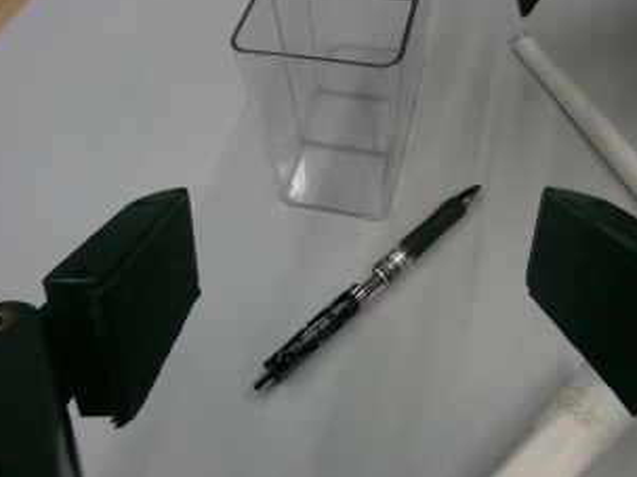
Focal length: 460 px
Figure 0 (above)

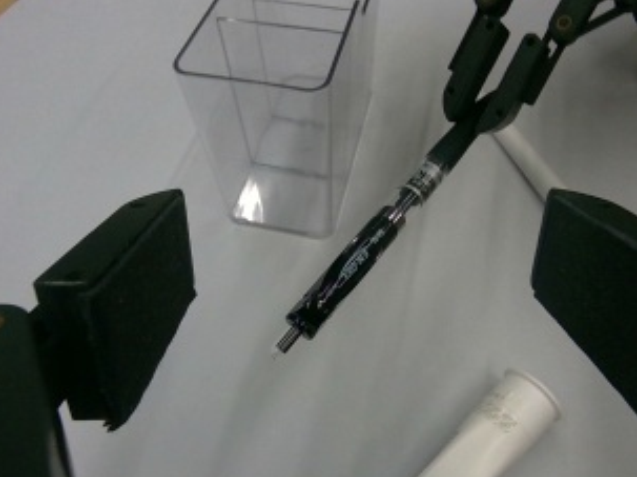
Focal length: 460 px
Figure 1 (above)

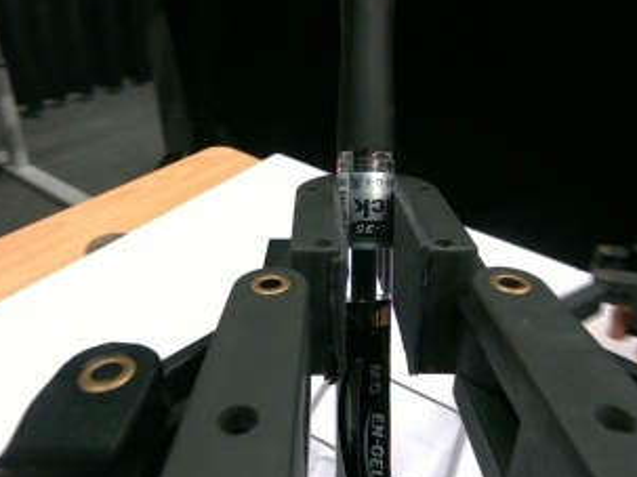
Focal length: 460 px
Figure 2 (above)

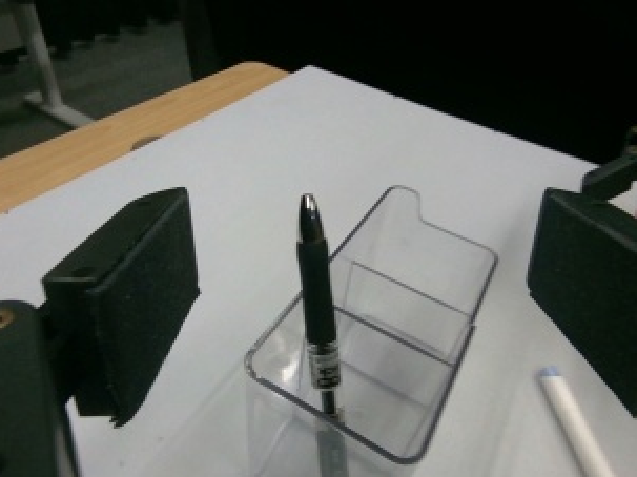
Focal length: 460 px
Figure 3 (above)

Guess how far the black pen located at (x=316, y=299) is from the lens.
16.3cm
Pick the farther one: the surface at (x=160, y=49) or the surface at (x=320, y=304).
The surface at (x=160, y=49)
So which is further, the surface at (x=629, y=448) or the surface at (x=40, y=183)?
The surface at (x=40, y=183)
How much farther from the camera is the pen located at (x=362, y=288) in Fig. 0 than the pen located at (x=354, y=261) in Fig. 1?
5.5cm
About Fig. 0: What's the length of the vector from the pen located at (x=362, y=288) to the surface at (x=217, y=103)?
15.8cm
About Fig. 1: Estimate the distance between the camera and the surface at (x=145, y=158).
28.9cm
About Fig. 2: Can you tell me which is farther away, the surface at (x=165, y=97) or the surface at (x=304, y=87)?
The surface at (x=165, y=97)
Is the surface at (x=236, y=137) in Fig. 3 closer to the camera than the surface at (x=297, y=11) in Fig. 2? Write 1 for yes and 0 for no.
1
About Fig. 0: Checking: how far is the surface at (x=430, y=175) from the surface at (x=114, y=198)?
17.9cm
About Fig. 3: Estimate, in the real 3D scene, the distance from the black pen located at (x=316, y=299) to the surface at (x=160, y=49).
245.9cm
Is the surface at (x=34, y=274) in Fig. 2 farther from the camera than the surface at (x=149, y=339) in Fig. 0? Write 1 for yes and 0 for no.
1
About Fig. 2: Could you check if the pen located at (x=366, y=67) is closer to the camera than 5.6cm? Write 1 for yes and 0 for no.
0
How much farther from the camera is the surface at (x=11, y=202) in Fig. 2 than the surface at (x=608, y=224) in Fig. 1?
146.1cm
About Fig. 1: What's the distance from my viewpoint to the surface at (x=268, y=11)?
23.2cm
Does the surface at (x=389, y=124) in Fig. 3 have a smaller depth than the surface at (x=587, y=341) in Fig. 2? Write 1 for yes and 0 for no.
0
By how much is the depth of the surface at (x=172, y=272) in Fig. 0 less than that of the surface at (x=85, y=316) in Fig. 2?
24.5cm
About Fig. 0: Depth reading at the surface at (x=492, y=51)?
28.5cm
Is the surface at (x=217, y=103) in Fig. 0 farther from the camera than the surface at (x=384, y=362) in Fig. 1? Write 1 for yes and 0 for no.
1
